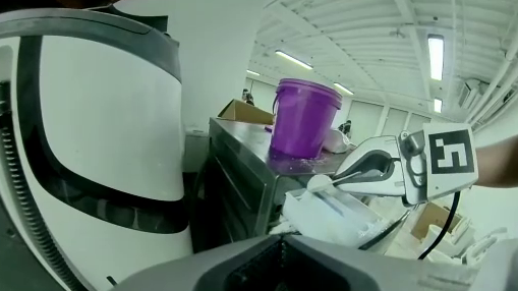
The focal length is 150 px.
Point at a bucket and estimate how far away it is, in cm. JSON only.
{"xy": [308, 106], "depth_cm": 31.2}
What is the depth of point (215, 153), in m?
0.52
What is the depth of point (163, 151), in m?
0.27
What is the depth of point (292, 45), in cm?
305.4
